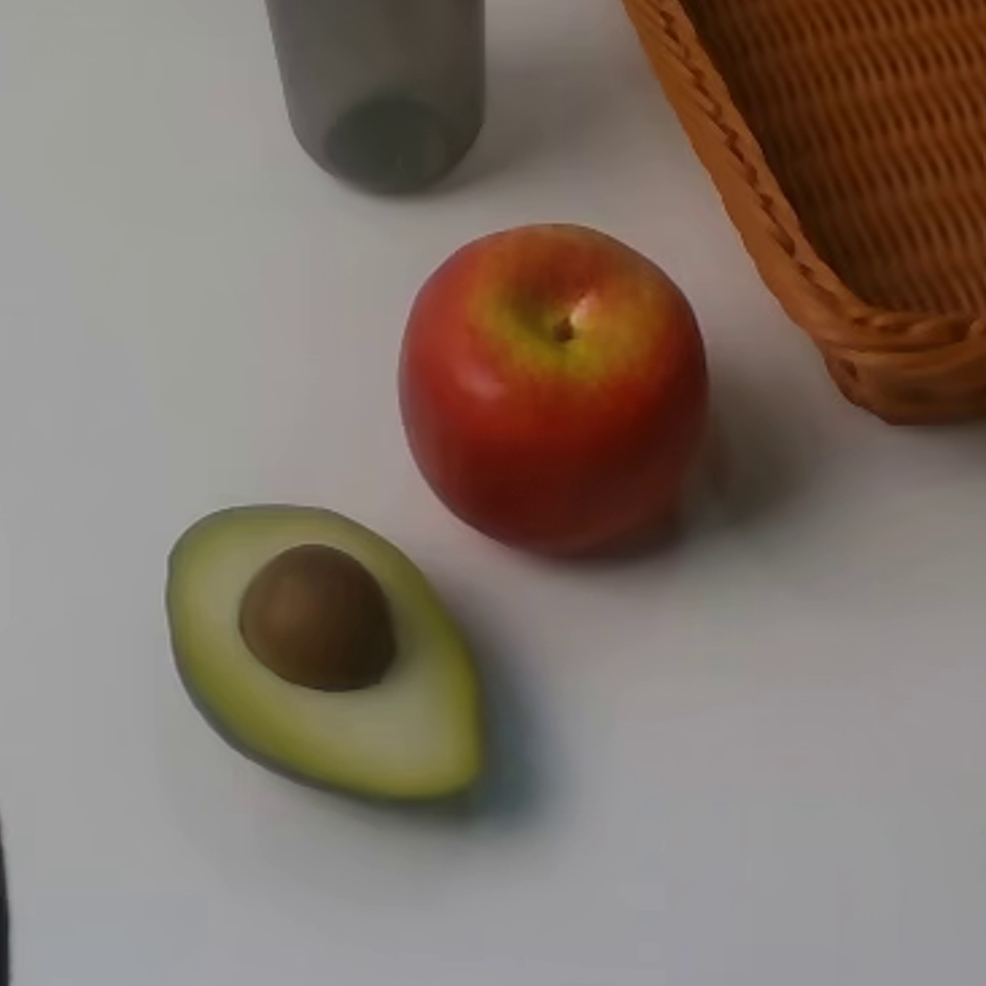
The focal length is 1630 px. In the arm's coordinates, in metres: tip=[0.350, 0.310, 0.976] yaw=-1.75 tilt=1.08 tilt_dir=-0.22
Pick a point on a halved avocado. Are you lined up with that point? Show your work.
Halved avocado: pixel (324, 647)
Where the gripper would land, going straight down: below the picture
Offset right in the picture ≈ -0.023 m
Offset up in the picture ≈ 0.127 m
Picture right, in the arm's axes = (cos(yaw), sin(yaw)) = (cos(-1.75), sin(-1.75)) = (-0.178, -0.984)
Picture up, in the arm's axes = (-sin(yaw), cos(yaw)) = (0.984, -0.178)
Move = offset right × picture right + offset up × picture up = -0.023 × (-0.178, -0.984) + 0.127 × (0.984, -0.178) = (0.129, 0.000) m
New position = tip + move = (0.350, 0.310) + (0.129, 0.000) = (0.479, 0.310) m
Distance to move = √(0.129² + 0.000²) = 0.129 m
Lined up (within 0.02 m)? 0.129 ≥ 0.02, so no
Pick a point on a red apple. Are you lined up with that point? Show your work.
Red apple: pixel (553, 386)
Where the gripper would land, going straight down: below the picture
Offset right in the picture ≈ 0.027 m
Offset up in the picture ≈ 0.182 m
Picture right, in the arm's axes = (cos(yaw), sin(yaw)) = (cos(-1.75), sin(-1.75)) = (-0.178, -0.984)
Picture up, in the arm's axes = (-sin(yaw), cos(yaw)) = (0.984, -0.178)
Move = offset right × picture right + offset up × picture up = 0.027 × (-0.178, -0.984) + 0.182 × (0.984, -0.178) = (0.174, -0.059) m
New position = tip + move = (0.350, 0.310) + (0.174, -0.059) = (0.524, 0.251) m
Distance to move = √(0.174² + (-0.059)²) = 0.184 m
Lined up (within 0.02 m)? 0.184 ≥ 0.02, so no
